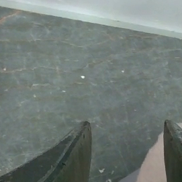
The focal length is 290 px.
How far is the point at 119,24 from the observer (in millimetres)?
726

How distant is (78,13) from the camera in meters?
0.704

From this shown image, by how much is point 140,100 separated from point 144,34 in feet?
0.619

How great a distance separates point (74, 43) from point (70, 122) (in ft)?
0.616

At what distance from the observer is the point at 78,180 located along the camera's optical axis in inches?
4.25

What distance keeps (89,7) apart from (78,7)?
0.088 feet

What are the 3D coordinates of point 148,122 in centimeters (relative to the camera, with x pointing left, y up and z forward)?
(-13.0, -7.0, 63.7)

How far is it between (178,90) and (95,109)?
225 mm

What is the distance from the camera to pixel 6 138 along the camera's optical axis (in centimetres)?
55.0

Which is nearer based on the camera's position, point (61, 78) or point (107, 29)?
point (61, 78)

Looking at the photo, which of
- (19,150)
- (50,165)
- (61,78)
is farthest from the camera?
(61,78)

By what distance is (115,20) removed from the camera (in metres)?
0.728

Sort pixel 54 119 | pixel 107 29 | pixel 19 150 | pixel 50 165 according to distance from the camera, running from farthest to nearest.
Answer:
pixel 107 29 → pixel 54 119 → pixel 19 150 → pixel 50 165

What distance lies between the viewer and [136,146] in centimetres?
60.8

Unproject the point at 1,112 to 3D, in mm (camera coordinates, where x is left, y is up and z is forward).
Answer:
(163, -40, 566)

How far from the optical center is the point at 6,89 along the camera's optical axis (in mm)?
586

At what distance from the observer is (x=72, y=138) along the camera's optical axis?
0.122 m

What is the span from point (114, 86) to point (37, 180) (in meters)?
0.576

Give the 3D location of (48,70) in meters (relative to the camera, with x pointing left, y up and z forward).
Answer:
(0.087, 0.044, 0.625)

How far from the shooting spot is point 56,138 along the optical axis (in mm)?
572

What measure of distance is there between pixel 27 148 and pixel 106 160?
0.153 metres

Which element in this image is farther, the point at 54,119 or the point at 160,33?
the point at 160,33
